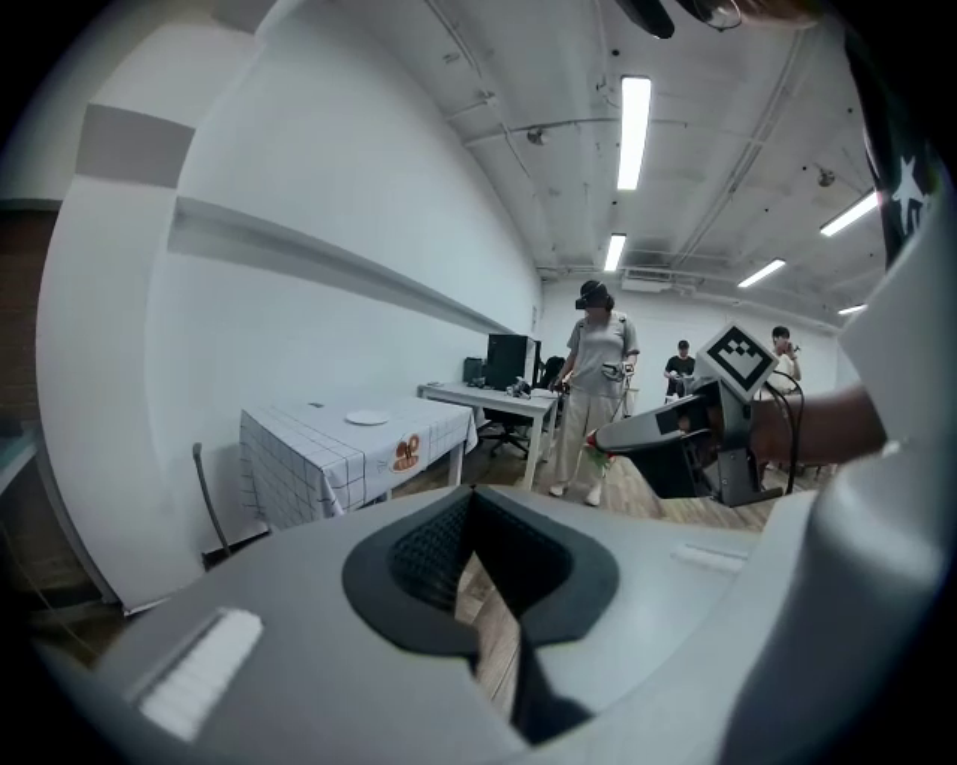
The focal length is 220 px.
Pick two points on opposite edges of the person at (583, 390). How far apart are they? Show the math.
True size: about 46.3 cm
Edge pixels: (558, 385), (621, 399)
Size in pixels = sqrt((621 - 558)^2 + (399 - 385)^2) = 65 px
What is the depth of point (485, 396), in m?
1.532
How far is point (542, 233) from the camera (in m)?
3.199
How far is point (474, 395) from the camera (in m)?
1.575
